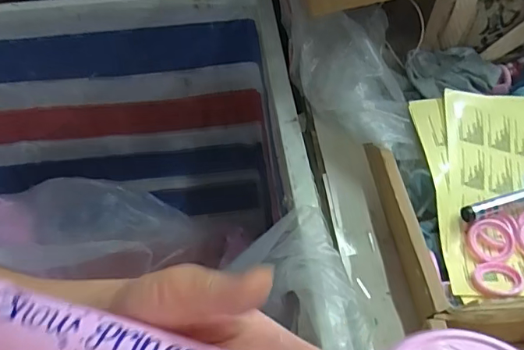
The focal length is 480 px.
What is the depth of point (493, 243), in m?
0.41
